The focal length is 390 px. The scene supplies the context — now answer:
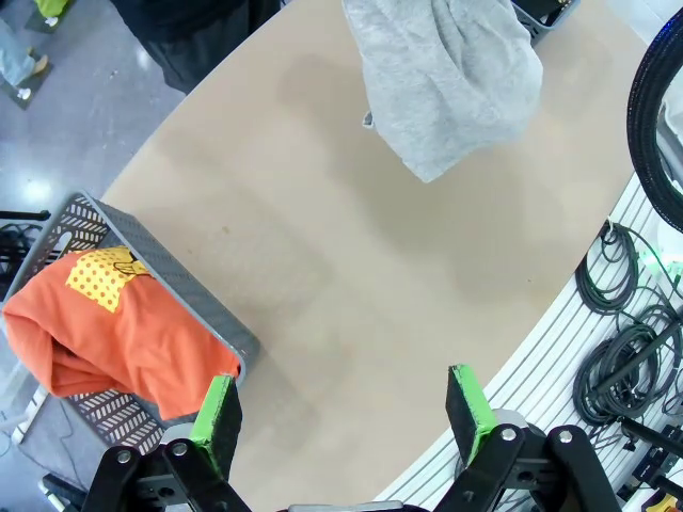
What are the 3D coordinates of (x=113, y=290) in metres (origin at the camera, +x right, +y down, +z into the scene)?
(-0.265, 0.039, 0.396)

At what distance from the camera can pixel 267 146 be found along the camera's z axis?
503 mm

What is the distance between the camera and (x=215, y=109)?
0.506 m

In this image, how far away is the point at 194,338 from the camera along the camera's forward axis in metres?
0.432

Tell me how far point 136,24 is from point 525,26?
0.644 m

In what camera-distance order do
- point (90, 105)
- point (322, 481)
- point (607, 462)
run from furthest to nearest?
1. point (90, 105)
2. point (607, 462)
3. point (322, 481)

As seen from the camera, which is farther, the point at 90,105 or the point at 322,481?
the point at 90,105

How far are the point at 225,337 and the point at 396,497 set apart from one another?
488 millimetres

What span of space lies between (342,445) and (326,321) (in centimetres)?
17.6

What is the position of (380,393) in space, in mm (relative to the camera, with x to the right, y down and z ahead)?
(53, 180, 491)

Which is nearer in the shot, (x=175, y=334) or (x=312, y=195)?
(x=175, y=334)

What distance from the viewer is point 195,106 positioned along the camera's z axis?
507 mm

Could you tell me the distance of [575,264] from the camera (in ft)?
1.634

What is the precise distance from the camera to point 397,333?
49.4cm

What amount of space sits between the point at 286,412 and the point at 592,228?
52.3cm

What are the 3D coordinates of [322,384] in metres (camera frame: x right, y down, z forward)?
(-0.024, 0.168, 0.491)

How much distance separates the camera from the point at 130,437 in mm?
410

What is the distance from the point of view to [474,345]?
0.493 m

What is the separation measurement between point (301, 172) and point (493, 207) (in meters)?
0.266

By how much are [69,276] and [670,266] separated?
3.423 ft

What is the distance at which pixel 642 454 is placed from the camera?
63.4cm

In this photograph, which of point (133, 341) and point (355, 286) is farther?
point (355, 286)

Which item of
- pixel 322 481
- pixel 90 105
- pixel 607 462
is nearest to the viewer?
pixel 322 481
